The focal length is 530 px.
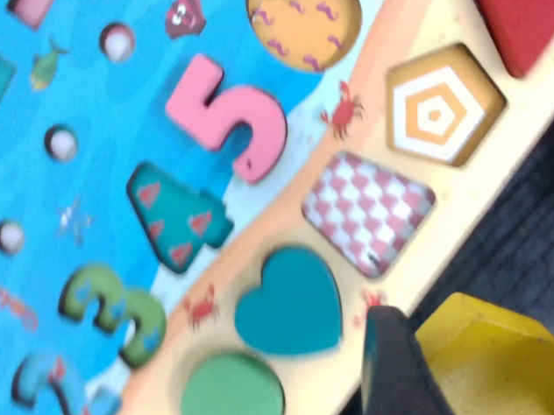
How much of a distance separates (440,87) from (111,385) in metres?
0.150

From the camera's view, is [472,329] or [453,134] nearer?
[472,329]

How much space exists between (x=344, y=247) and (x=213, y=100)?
0.200 ft

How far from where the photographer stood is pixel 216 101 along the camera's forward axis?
156 millimetres

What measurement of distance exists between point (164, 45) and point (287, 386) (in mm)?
119

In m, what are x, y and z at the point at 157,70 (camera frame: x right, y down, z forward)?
(-0.037, -0.042, 0.164)

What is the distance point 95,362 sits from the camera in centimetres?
19.1

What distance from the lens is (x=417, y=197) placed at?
16.0cm

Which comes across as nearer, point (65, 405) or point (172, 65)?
point (172, 65)

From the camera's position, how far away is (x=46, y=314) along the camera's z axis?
189mm

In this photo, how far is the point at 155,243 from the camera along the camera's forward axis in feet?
0.581

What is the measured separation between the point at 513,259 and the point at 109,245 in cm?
13.9

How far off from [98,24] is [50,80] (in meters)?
0.024

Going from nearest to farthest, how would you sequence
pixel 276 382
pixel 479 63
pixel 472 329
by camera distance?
pixel 472 329 → pixel 479 63 → pixel 276 382

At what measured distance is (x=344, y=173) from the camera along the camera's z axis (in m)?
0.162

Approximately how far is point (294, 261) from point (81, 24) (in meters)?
0.099

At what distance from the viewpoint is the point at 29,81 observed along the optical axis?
0.565 feet

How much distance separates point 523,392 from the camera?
12.3cm

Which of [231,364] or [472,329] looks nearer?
[472,329]

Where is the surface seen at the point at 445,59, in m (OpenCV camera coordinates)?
(0.048, -0.042, 0.153)

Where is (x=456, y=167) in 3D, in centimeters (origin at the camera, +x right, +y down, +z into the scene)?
(5.2, -1.2, 15.7)

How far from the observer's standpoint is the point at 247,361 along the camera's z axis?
18.3 cm

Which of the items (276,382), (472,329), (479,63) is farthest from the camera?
(276,382)
